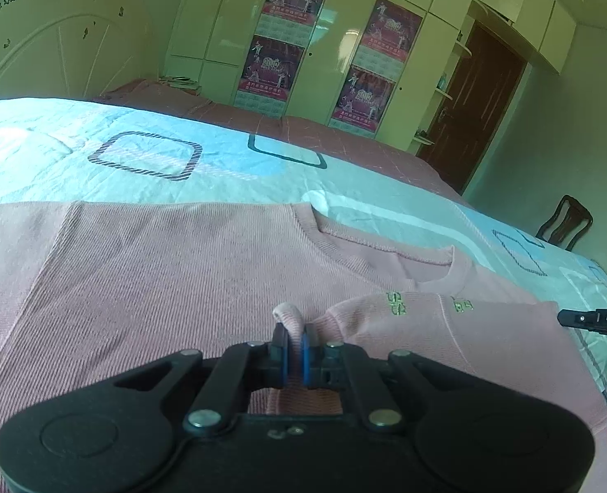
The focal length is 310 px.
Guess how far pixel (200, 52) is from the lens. 184.8 centimeters.
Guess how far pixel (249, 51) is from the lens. 189.5 centimeters.
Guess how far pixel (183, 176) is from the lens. 27.0 centimeters.
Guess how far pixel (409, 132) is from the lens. 238.2 centimeters.
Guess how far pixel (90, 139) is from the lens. 26.6 centimeters.
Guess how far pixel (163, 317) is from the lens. 14.0 centimeters.
